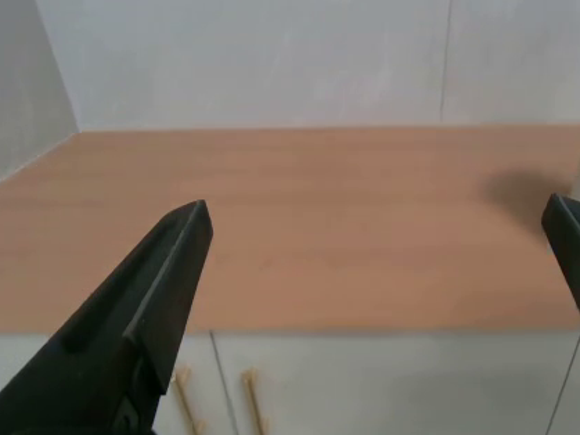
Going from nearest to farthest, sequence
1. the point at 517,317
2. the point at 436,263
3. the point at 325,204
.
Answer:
the point at 517,317 → the point at 436,263 → the point at 325,204

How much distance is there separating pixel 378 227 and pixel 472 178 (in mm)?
223

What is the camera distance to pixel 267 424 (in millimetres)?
536

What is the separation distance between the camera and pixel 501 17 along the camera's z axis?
810 mm

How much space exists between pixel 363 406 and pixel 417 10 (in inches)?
27.58

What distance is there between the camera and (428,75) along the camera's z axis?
0.877 meters

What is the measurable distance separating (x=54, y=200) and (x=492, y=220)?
63.3cm

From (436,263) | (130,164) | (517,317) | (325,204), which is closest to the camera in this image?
(517,317)

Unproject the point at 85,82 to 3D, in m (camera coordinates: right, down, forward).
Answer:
(-0.407, -0.270, 0.962)

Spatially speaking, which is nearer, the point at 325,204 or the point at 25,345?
the point at 25,345

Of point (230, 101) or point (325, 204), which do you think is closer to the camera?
point (325, 204)

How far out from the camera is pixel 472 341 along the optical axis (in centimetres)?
42.9

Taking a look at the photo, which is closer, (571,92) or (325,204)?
(325,204)

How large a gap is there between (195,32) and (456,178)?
1.843ft

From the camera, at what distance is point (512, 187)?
65.0 cm

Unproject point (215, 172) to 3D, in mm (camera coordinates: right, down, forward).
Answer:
(-120, -74, 766)

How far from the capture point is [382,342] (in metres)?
0.440

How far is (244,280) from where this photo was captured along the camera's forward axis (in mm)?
501

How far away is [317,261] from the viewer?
0.521m

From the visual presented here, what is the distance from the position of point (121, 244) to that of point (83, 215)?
0.374 feet

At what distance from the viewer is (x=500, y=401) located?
48.1 centimetres

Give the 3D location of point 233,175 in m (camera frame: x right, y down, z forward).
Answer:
(-0.090, -0.069, 0.756)

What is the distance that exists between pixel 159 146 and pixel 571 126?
83.2cm
